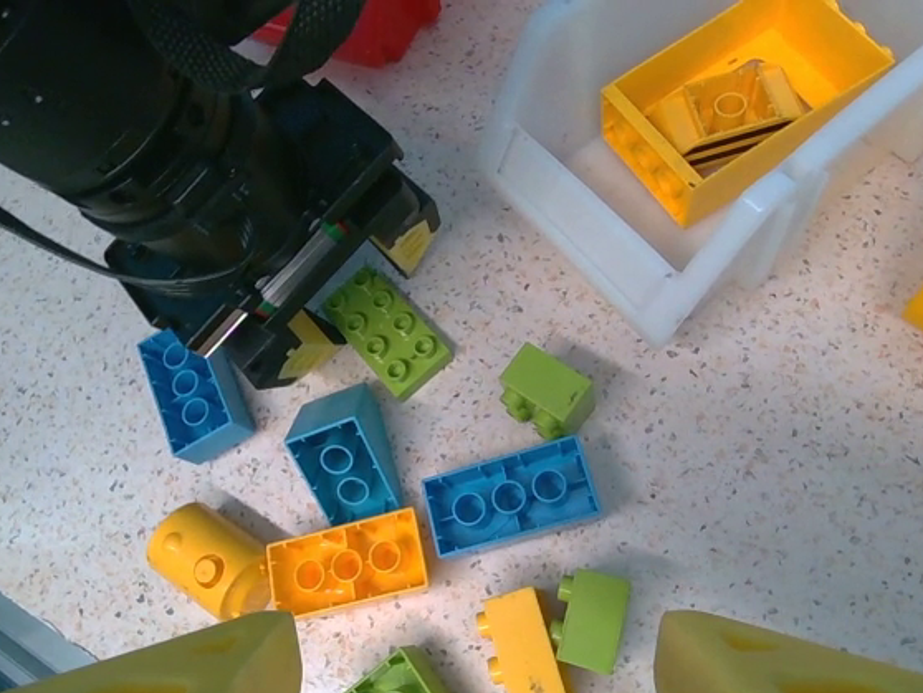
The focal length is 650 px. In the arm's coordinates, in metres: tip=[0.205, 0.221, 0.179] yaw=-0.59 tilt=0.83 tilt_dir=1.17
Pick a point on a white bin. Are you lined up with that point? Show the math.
White bin: pixel (581, 214)
Where the gripper would land if it went straight down: (559, 640)
Offset right in the image ≈ 0.019 m
Offset up in the image ≈ 0.160 m
Image right, in the arm's axes = (cos(yaw), sin(yaw)) = (cos(-0.59), sin(-0.59)) = (0.831, -0.556)
Image up, in the arm's axes = (-sin(yaw), cos(yaw)) = (0.556, 0.831)
Move = offset right * image right + offset up * image up = 0.019 * (0.831, -0.556) + 0.160 * (0.556, 0.831) = (0.105, 0.122) m
Goal = tip + move = (0.205, 0.221) + (0.105, 0.122) = (0.310, 0.343) m
Length of the move = sqrt(0.105^2 + 0.122^2) = 0.161 m
Lined up (within 0.02 m)? 0.161 >= 0.02, so no
